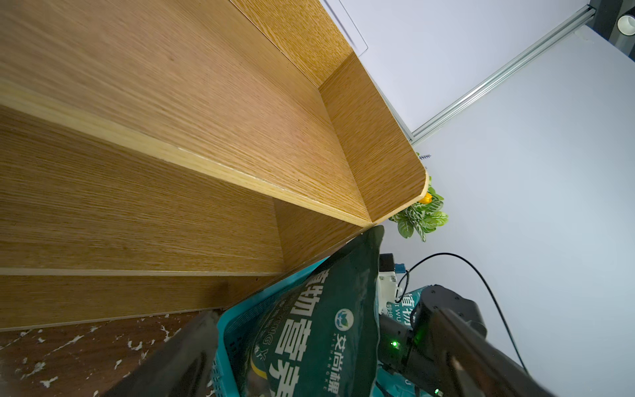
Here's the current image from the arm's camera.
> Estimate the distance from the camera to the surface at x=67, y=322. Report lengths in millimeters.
I'd say 253 mm.
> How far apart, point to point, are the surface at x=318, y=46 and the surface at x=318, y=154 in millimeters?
Somewhere around 191 mm.
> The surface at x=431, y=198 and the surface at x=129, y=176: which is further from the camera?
The surface at x=431, y=198 is the more distant one.
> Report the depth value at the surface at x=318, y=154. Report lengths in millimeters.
That's 245 mm.
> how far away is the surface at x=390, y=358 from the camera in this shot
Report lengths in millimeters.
The camera is 289 mm from the surface at x=390, y=358.
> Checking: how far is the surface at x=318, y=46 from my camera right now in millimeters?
Looks like 336 mm.
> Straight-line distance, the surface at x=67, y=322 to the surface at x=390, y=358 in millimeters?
Best guess: 385 mm.
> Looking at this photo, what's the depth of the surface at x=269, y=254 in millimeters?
About 324 mm from the camera.
